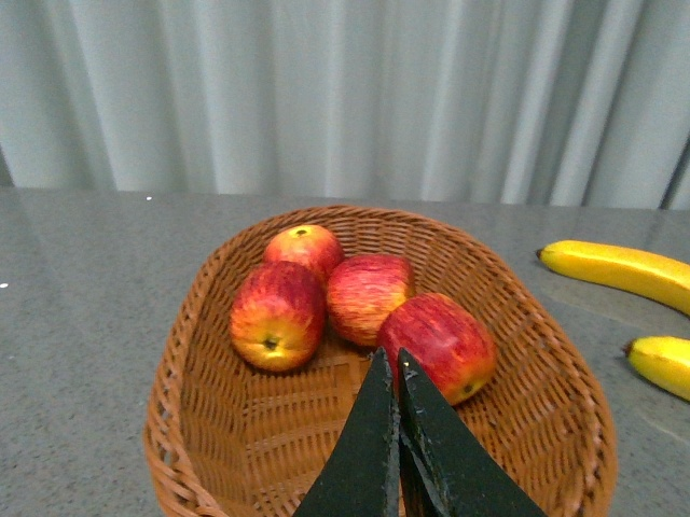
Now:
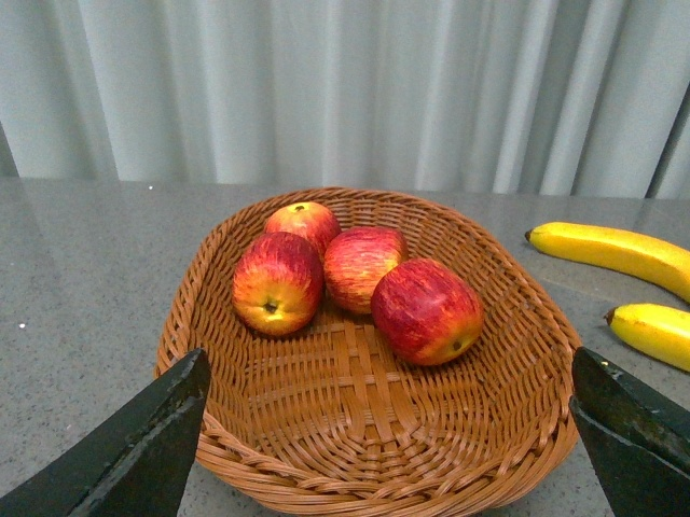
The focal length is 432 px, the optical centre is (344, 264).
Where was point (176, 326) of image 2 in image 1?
[168, 373]
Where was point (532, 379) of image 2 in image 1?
[549, 431]
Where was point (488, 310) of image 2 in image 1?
[501, 345]
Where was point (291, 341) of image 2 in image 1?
[292, 377]
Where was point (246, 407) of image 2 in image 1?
[244, 457]
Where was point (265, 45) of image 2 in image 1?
[266, 52]
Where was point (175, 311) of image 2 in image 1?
[168, 355]
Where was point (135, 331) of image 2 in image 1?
[129, 362]
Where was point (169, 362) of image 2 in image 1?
[159, 417]
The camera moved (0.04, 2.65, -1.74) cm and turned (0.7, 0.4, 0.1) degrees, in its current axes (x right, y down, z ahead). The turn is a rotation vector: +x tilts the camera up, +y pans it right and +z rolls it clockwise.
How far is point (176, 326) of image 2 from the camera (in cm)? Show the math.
In image 1: (168, 373)
Lens distortion: small
Corrected for the turn = (168, 373) rotated by (-0.7, -0.4, -0.1) degrees = (164, 379)
Shift in y = 379 - 326 = 53 px
Pixels from centre = 379 - 264 = 115 px
Depth = (focal length * move down - pixels from centre * move ahead) / shift = (432 * 2.65 - 115 * (-1.74)) / 53 = (1144.8 - (-200.1)) / 53 = 1344.9 / 53 = 25.4 cm
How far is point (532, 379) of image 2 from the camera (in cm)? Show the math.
In image 1: (549, 431)
Lens distortion: small
Corrected for the turn = (549, 431) rotated by (-0.7, -0.4, -0.1) degrees = (547, 436)
Shift in y = 436 - 379 = 57 px
Pixels from centre = 436 - 264 = 172 px
Depth = (focal length * move down - pixels from centre * move ahead) / shift = (432 * 2.65 - 172 * (-1.74)) / 57 = (1144.8 - (-299.28)) / 57 = 1444.08 / 57 = 25.3 cm
